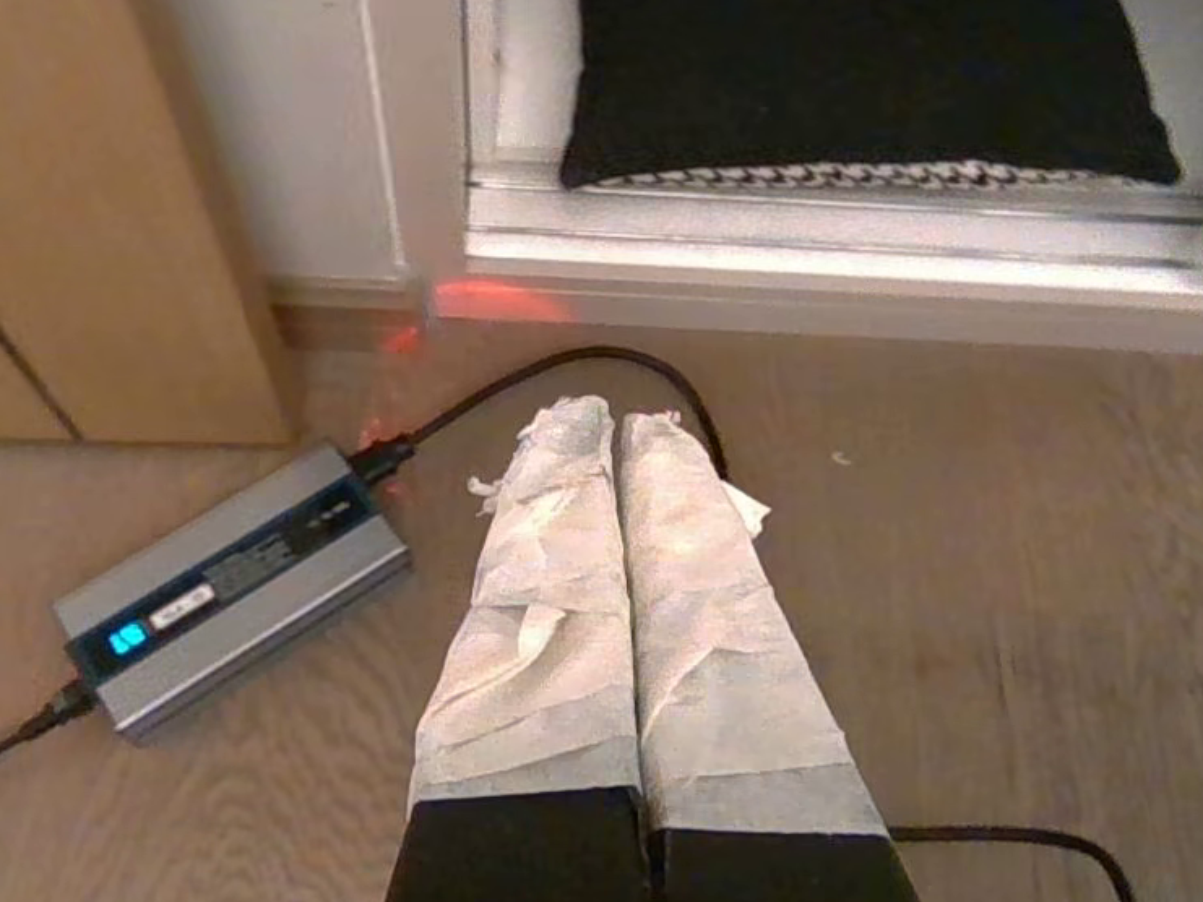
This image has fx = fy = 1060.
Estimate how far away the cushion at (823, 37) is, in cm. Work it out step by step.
Real span ≈ 40.7 cm
Edges: (582, 37), (1134, 37)
Span in pixels = 1134 − 582 = 552 px
Distance from the camera = focal length × real span / span in pixels = 1060 × 40.7 / 552 = 78.2 cm
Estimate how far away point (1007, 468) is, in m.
0.804
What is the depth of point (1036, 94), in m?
0.754
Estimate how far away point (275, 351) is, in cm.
71.3
